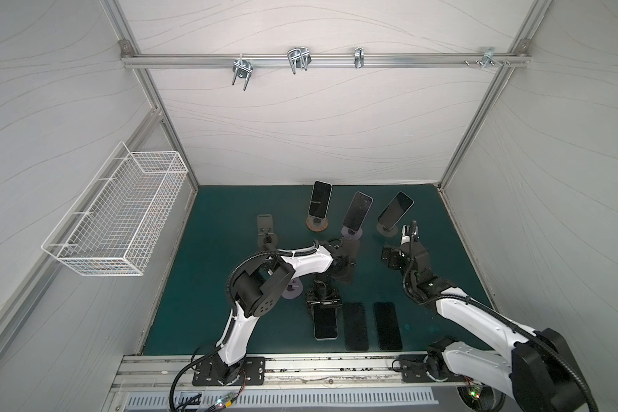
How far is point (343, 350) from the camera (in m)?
0.789
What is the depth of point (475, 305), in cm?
54.3
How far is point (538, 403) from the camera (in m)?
0.420
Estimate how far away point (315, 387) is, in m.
0.729
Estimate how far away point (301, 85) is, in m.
0.908
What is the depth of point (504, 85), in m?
0.894
